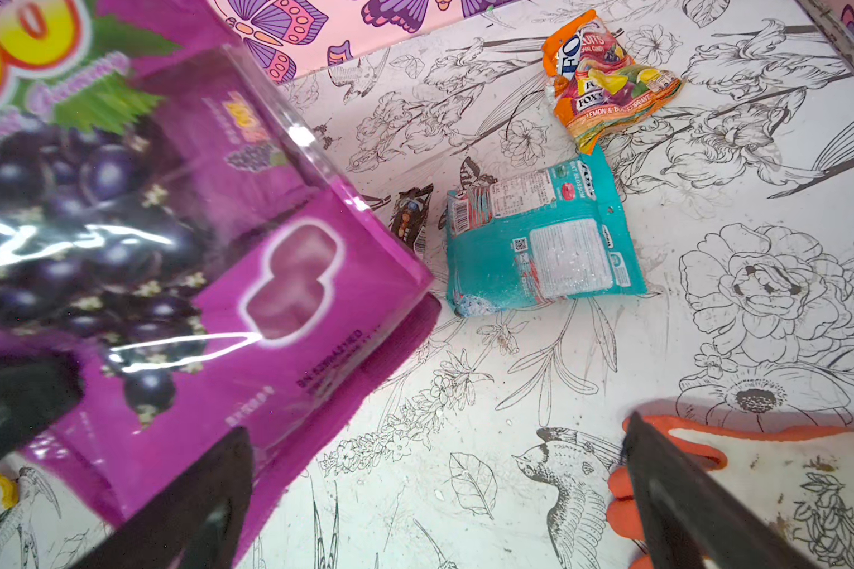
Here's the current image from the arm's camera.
Project the fingertip-to-orange glove near column 781, row 473 vector onto the approach axis: how long is it, in cm? 8.1 centimeters
Is the target, the brown wrapper near column 411, row 216, left or right of where the fingers are? left
What translation, sideways and vertical only, points the jaws at the bag near column 114, row 226, in cm? left by 8.3 centimeters, then up by 4.7 centimeters
Would the orange packet near column 607, row 81 remain out ahead of the end effector after it moves 15 centimeters forward? yes
Side offset from my fingertips to the teal packet near column 538, row 248, in cm? right by 8.5 centimeters
Going 12 centimeters along the direction the fingers point: short of the teal packet near column 538, row 248 still? yes
In the tool frame, what's the up-or-down component of the offset to the orange packet near column 607, row 81 from the tool axis, in cm? up by 4.8 centimeters
